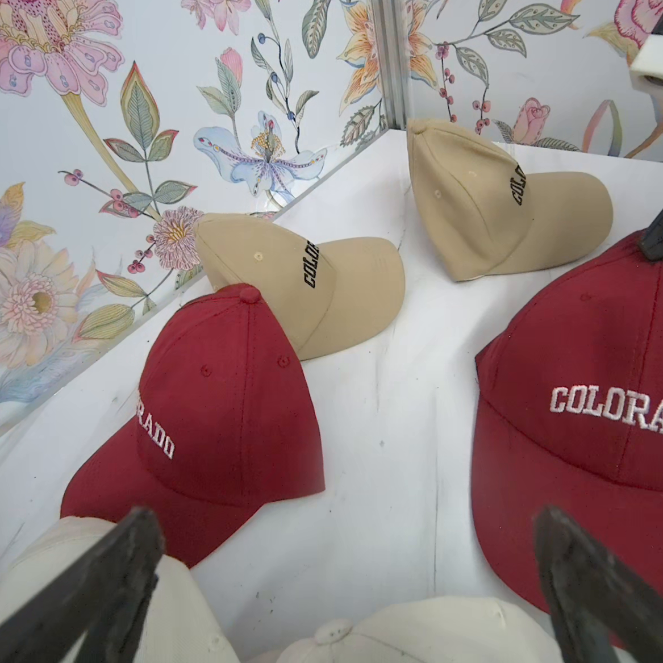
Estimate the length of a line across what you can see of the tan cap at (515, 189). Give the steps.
Real size ≈ 21.5 cm
Endpoints: (416, 203), (596, 178)
Size in pixels = sqrt((596 - 416)^2 + (203 - 178)^2) = 182 px
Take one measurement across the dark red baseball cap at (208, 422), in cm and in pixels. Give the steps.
Real size ≈ 21.8 cm
Endpoints: (60, 508), (302, 369)
Size in pixels = sqrt((302 - 60)^2 + (508 - 369)^2) = 279 px
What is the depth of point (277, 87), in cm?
58.0
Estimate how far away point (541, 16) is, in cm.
53.2
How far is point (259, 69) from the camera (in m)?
0.55
